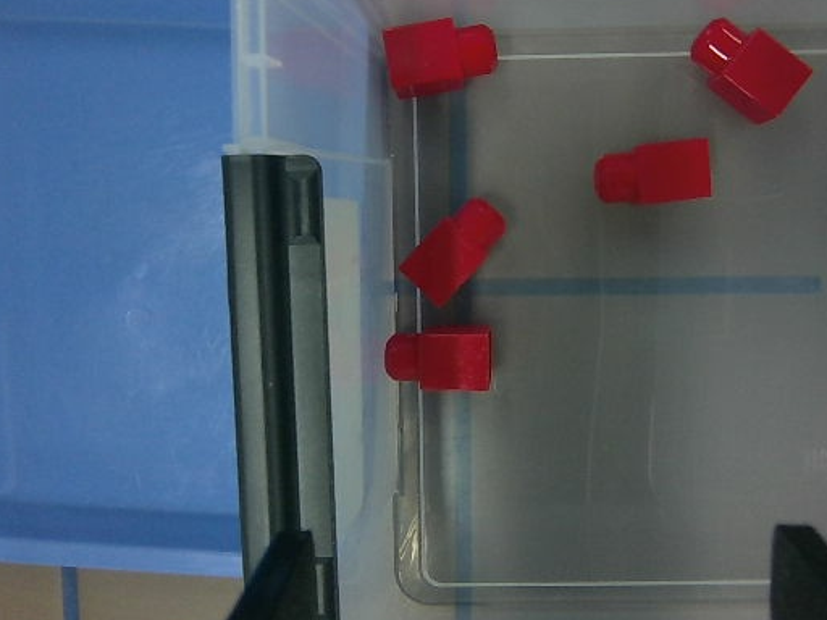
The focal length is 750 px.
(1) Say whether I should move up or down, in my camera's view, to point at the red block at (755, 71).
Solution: up
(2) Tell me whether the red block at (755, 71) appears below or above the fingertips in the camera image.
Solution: above
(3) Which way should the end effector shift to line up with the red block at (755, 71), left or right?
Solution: right
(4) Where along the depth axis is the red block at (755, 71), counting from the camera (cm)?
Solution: 38
